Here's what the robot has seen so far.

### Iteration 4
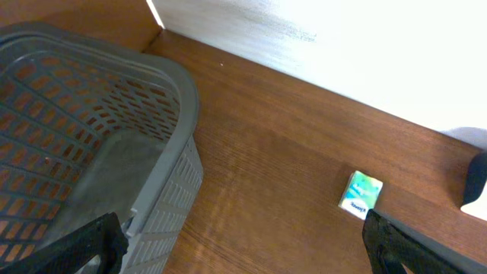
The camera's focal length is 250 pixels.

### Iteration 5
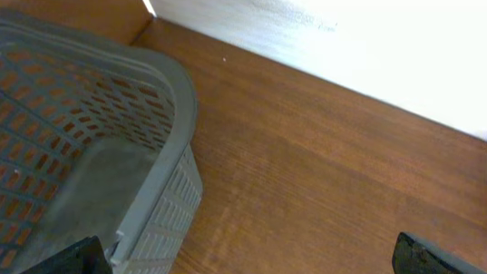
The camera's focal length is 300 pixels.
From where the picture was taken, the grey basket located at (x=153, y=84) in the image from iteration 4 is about 29.3 centimeters away.
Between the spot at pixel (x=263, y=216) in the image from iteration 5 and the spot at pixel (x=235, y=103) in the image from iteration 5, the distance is 22.7 centimeters.
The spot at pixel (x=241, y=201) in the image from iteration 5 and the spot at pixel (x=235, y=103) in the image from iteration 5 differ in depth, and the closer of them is the spot at pixel (x=241, y=201) in the image from iteration 5.
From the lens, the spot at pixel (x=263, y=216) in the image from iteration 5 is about 48.8 centimeters away.
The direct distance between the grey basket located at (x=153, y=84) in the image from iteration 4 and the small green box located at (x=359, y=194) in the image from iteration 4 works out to 39.6 centimeters.
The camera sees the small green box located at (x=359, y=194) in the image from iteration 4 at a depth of 45.4 centimeters.
